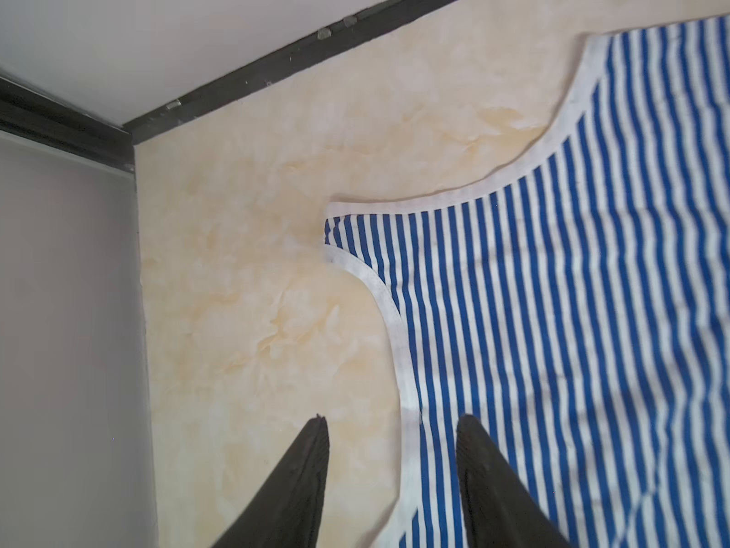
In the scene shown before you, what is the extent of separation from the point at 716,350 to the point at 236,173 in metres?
0.355

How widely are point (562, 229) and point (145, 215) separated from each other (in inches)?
14.49

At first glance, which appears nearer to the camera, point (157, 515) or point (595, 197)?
point (595, 197)

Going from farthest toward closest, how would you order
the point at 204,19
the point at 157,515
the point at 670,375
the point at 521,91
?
the point at 157,515 > the point at 204,19 > the point at 521,91 > the point at 670,375

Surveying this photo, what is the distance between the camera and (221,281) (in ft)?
0.921

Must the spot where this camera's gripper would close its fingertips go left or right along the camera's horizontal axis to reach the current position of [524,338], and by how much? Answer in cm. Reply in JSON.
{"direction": "right", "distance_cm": 9.6}

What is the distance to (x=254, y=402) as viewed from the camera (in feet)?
0.859

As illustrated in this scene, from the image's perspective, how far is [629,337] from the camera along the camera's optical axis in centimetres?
16.9

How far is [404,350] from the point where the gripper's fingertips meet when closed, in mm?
124

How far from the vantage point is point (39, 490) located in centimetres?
28.1

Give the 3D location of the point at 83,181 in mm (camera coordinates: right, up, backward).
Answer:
(-292, 91, -340)

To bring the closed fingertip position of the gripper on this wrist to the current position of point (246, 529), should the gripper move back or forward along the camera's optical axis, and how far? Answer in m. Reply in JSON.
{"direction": "back", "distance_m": 0.036}

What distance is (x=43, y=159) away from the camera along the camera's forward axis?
12.36 inches

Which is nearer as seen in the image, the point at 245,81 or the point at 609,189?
the point at 609,189

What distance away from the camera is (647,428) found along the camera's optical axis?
0.164 m

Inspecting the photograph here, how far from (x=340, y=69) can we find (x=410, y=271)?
0.166 meters

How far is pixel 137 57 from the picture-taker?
28.5 centimetres

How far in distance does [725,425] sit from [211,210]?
0.383 meters

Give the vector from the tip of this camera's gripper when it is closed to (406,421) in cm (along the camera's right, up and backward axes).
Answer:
(2.3, -4.8, -12.0)

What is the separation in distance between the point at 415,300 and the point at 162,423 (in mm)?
257

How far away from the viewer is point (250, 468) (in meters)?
0.260

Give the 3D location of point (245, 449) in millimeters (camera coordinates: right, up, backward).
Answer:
(-96, -133, -263)

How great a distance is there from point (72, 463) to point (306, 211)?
11.82 inches

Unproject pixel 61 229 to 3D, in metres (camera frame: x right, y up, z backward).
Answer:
(-0.290, 0.040, -0.318)

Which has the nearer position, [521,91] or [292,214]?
[521,91]

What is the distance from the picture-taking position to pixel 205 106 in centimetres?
31.0

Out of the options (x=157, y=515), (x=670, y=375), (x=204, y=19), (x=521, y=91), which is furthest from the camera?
(x=157, y=515)
